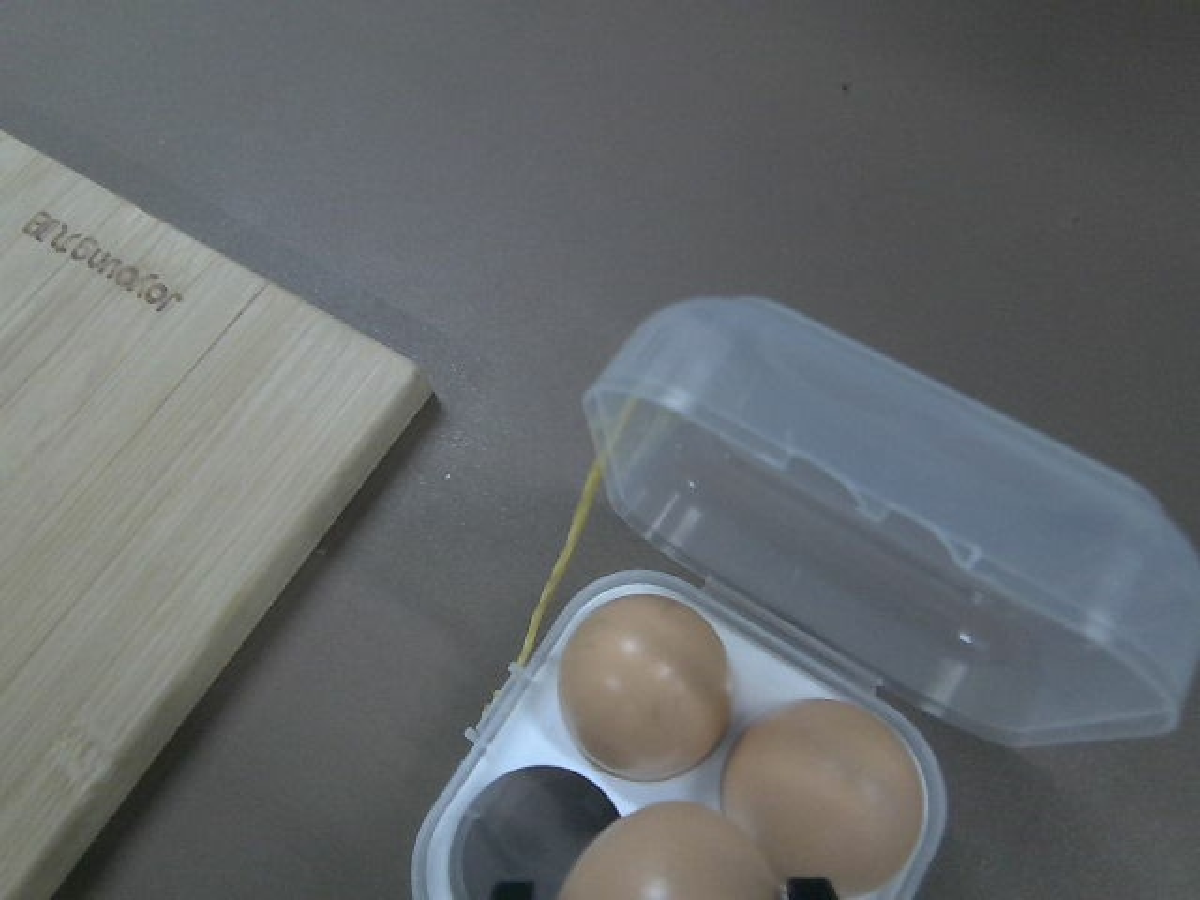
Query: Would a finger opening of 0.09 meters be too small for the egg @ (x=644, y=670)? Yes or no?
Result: no
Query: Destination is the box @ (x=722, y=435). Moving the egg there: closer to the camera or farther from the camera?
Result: closer
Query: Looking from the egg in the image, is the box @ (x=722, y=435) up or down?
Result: up
